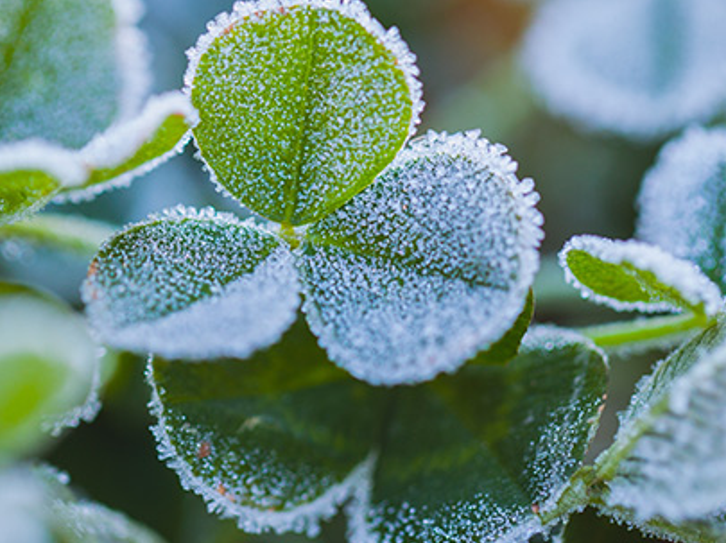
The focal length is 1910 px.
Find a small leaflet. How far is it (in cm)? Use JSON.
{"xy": [665, 52], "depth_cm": 11.3}
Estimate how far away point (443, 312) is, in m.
0.074
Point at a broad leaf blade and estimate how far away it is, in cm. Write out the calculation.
Location: (423, 262)
Endpoints: (334, 361), (515, 163)
Apparent size = √((515 - 334)² + (361 - 163)²) = 268 px
Actual size ≈ 1.1 cm
Distance = focal length · actual size / apparent size = 1910 · 1.1 / 268 = 7.8 cm
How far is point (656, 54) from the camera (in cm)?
11.3
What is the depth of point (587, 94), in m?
0.110
